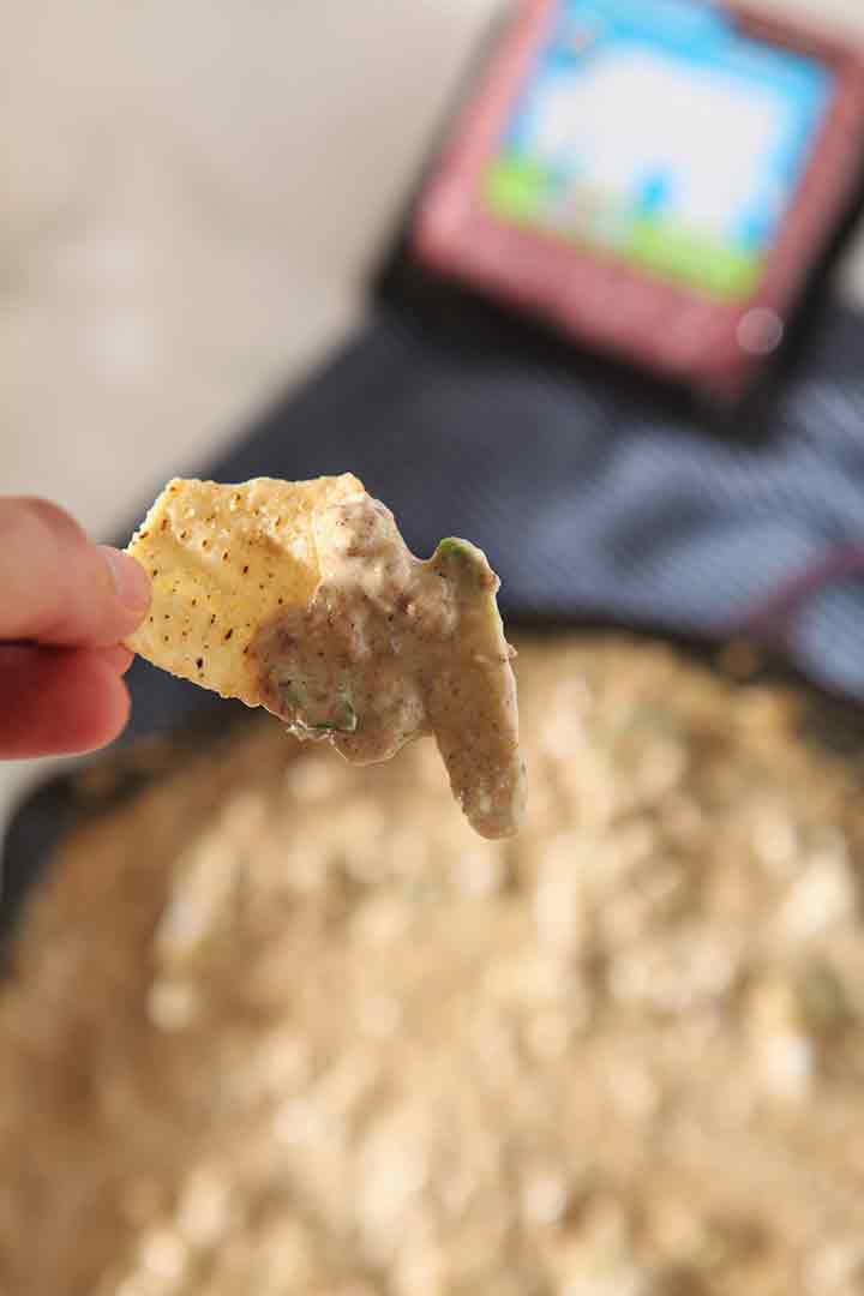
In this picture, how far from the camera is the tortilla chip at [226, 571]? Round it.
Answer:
31 cm.
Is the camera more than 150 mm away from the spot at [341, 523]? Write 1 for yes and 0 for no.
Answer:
1
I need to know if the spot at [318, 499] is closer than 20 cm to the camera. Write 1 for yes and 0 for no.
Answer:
0
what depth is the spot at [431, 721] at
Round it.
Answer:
31 cm.
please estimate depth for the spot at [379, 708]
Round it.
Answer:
31 cm.
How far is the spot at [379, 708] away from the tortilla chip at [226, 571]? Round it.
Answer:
3 cm.
